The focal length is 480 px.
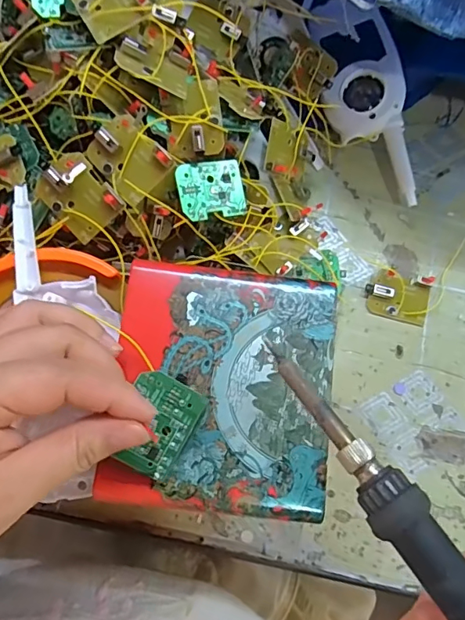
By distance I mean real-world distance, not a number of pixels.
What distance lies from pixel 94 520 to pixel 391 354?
223 millimetres

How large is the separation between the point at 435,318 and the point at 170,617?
0.843 feet

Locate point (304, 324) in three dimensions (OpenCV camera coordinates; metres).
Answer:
(0.036, 0.007, 0.240)

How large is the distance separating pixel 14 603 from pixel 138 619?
0.082 metres

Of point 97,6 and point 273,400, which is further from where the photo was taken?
point 97,6

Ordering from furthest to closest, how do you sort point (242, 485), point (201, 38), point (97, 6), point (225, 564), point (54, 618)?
point (225, 564)
point (201, 38)
point (54, 618)
point (97, 6)
point (242, 485)

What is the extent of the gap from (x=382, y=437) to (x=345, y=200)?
0.173 meters

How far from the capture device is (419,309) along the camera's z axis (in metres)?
0.336

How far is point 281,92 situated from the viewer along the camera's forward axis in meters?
0.316

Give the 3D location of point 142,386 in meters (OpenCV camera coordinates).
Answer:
(-0.041, 0.035, 0.217)

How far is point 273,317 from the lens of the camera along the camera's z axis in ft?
0.788

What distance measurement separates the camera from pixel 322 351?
237mm

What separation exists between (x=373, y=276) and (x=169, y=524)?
0.712 feet

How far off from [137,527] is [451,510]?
0.200m

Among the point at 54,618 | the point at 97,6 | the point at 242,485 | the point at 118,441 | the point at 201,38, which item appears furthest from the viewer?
the point at 201,38

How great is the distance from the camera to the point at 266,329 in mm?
239

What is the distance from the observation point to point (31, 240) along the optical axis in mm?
261

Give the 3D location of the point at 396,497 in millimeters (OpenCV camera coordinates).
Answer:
(57, 65, 165)

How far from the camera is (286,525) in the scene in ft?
0.989

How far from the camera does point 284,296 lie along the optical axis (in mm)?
243

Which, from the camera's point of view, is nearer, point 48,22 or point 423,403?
point 48,22

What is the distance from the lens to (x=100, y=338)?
8.53 inches

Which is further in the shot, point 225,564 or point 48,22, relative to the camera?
point 225,564
